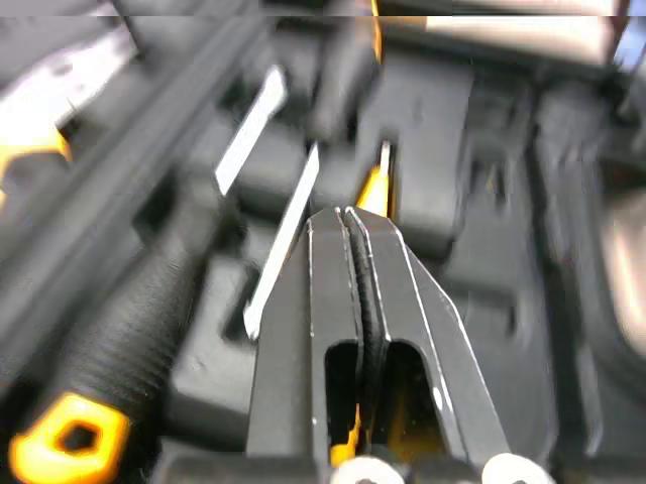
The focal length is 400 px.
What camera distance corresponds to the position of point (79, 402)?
3.50 inches

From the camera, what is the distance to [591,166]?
0.17 m

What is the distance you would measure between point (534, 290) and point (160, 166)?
14.1 centimetres

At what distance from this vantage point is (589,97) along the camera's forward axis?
0.642 ft

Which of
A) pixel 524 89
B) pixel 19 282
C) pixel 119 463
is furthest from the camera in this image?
pixel 524 89

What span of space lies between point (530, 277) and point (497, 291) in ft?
0.05

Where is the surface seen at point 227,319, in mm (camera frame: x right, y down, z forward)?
(-26, 21, 110)

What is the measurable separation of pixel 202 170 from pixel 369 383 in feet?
0.36

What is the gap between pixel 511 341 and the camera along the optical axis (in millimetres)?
121

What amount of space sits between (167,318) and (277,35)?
6.39 inches

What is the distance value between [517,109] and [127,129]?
0.17 meters

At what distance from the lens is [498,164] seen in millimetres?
160

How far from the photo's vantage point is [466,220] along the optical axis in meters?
0.14

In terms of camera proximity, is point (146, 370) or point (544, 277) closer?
point (146, 370)

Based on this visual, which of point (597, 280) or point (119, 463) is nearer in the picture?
point (119, 463)

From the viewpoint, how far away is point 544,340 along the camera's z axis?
0.12 m

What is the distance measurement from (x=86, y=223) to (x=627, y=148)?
219 mm

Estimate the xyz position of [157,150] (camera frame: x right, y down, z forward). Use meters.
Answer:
(-0.064, -0.036, 0.154)

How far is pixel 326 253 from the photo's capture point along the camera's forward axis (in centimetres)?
7.1

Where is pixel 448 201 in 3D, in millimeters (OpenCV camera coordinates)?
(45, -14, 140)

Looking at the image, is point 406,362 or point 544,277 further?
point 544,277

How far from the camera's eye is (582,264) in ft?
0.45

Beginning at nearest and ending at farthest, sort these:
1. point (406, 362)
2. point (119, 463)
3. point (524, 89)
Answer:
1. point (406, 362)
2. point (119, 463)
3. point (524, 89)
